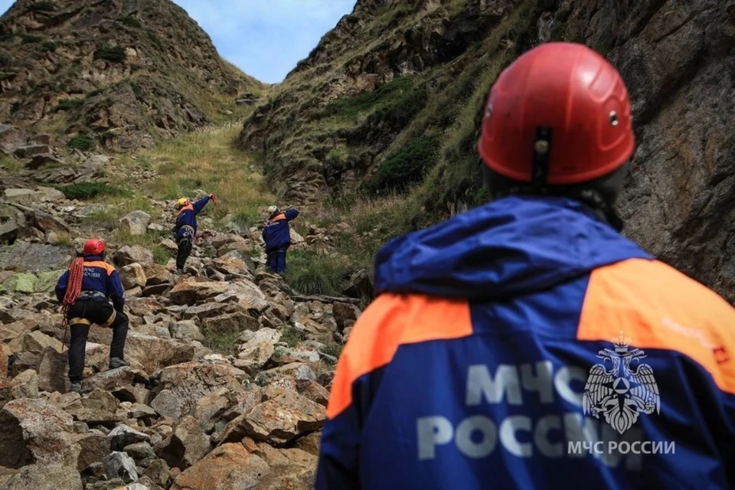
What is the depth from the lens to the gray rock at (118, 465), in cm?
440.6
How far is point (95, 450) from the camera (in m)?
4.73
